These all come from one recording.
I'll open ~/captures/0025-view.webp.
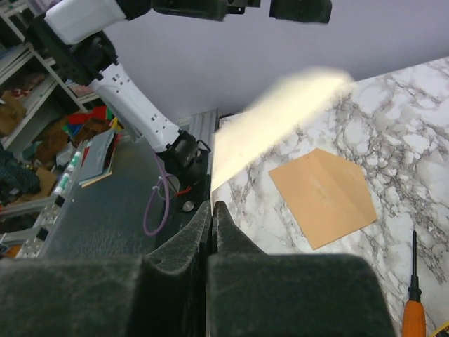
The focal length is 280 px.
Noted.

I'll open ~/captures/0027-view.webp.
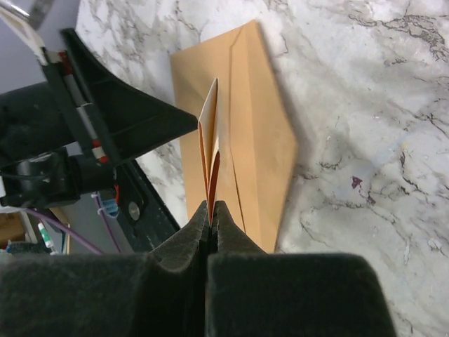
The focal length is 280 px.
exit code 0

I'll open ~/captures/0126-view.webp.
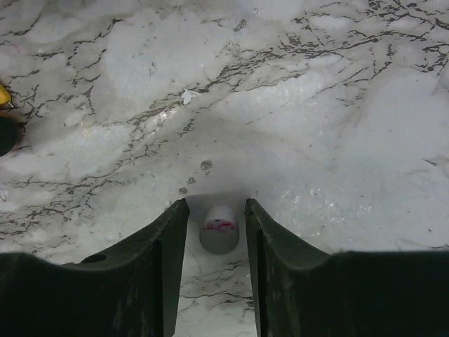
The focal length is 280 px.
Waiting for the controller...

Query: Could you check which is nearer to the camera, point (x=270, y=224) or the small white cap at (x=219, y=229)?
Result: point (x=270, y=224)
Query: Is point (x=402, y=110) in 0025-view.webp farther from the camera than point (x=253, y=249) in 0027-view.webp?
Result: yes
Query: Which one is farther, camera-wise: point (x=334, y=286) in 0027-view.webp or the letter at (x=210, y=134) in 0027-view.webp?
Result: the letter at (x=210, y=134) in 0027-view.webp
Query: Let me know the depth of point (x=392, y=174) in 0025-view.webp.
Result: 21.3 in
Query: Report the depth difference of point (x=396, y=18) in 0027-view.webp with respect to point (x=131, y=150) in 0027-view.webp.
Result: -2.0 in
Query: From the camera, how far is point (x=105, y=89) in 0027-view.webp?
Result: 8.3 in
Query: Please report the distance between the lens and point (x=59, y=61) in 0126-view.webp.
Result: 5.6 in
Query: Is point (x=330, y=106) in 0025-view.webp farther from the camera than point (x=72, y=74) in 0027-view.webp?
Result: yes
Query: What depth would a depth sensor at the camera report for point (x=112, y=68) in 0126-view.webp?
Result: 5.6 in
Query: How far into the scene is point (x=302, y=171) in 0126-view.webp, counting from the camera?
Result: 5.9 in
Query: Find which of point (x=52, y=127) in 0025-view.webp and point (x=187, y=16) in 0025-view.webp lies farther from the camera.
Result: point (x=52, y=127) in 0025-view.webp
